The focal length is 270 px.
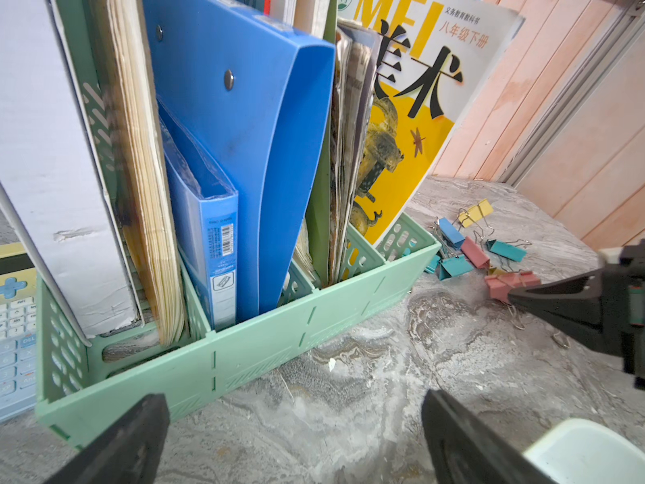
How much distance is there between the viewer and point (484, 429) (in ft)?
0.25

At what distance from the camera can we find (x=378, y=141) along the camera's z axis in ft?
0.97

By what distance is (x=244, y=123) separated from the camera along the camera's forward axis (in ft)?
0.39

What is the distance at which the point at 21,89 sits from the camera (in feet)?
0.33

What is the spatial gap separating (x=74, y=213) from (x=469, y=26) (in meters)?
0.30

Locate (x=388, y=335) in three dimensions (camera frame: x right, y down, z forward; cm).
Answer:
(6.9, 9.5, 30.0)

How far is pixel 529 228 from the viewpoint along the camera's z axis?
0.59 meters

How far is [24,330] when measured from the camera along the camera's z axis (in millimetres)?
184

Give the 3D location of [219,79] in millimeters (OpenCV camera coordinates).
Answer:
(-50, -73, 127)

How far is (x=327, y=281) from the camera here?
291mm

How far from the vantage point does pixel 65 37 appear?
10.0 cm

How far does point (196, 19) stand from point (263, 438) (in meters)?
0.25

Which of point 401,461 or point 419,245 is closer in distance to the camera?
point 401,461

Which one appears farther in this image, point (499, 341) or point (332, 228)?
point (499, 341)

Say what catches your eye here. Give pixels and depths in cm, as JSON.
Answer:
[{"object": "green organizer", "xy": [249, 368], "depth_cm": 20.7}]

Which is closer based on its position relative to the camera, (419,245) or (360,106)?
(360,106)

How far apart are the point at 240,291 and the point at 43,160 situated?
0.12 metres

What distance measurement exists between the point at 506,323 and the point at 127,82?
43.7 centimetres
